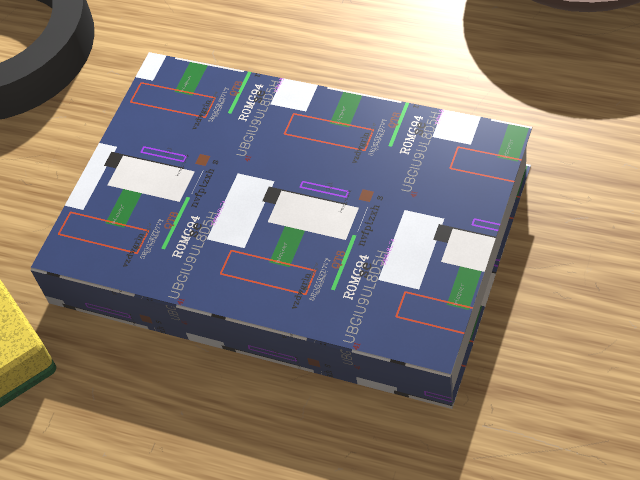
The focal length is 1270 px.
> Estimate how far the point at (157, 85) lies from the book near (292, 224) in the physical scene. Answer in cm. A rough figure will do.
11
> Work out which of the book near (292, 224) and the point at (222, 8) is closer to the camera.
book near (292, 224)
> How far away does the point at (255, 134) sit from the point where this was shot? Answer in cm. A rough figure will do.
61
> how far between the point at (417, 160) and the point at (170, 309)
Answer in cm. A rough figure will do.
13
